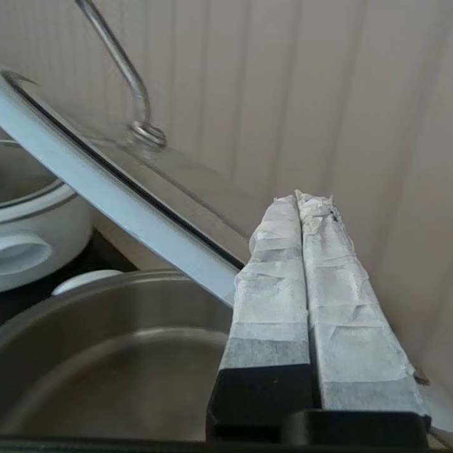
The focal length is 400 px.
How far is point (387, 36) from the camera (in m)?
0.333
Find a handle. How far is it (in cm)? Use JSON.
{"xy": [8, 255], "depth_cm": 51.4}
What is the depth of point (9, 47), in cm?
109.9
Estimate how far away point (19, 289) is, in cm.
55.7
